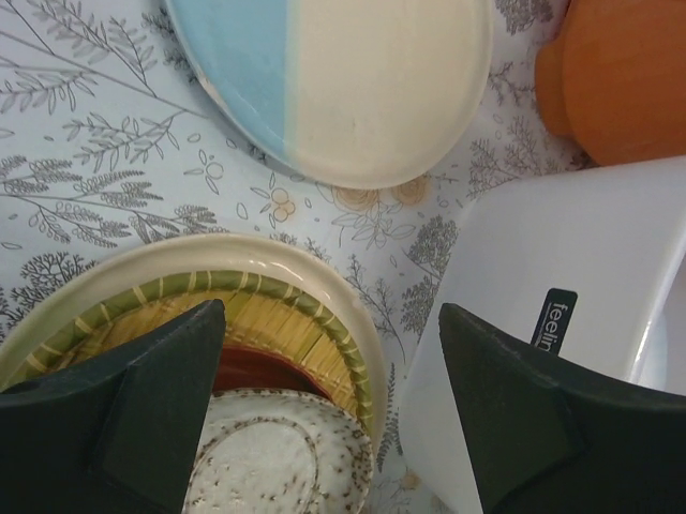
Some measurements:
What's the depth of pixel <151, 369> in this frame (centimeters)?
9.1
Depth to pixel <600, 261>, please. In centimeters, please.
19.2
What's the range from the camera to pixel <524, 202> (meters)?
0.254
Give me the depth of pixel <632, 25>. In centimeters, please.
25.7
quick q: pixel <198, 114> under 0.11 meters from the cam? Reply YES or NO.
NO
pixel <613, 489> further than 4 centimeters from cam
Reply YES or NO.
YES
